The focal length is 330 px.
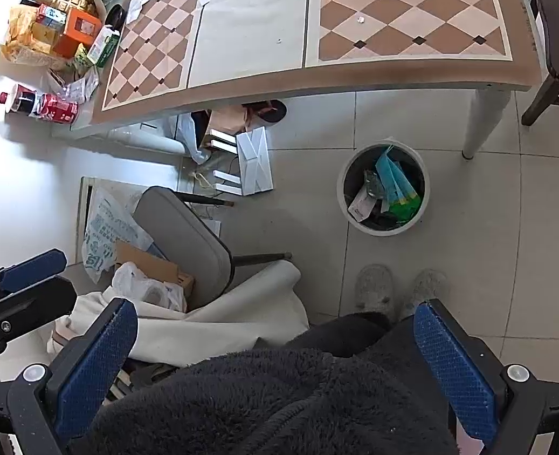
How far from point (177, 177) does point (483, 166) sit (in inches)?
45.52

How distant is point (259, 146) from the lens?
4.115 feet

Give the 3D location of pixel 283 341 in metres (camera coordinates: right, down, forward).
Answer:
(0.010, 0.299, 0.845)

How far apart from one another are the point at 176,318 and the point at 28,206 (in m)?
0.548

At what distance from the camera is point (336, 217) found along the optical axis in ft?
3.715

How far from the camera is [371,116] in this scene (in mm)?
1088

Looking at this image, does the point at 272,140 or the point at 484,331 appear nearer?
the point at 484,331

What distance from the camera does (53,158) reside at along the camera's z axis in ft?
2.683

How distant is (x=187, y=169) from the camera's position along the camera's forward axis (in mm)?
1348

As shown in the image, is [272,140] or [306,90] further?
[272,140]

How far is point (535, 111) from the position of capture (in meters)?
0.769

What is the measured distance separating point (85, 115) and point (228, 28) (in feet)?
1.548

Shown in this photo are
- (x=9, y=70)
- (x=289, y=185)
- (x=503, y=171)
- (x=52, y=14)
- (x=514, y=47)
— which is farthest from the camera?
(x=289, y=185)

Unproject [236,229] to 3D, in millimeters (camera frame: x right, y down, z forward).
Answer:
(-169, 9, 1312)

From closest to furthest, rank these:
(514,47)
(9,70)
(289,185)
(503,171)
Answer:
(514,47) → (9,70) → (503,171) → (289,185)

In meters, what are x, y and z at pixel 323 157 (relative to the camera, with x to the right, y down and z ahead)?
(0.157, -0.247, 1.162)

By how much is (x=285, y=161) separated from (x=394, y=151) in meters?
0.470

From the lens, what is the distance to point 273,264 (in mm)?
999

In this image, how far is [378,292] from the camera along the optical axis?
1.021 metres

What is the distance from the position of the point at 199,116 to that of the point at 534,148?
3.972ft

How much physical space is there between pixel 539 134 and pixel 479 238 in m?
0.414

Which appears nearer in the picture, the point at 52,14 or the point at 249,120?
the point at 52,14

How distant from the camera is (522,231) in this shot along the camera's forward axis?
85.0 centimetres
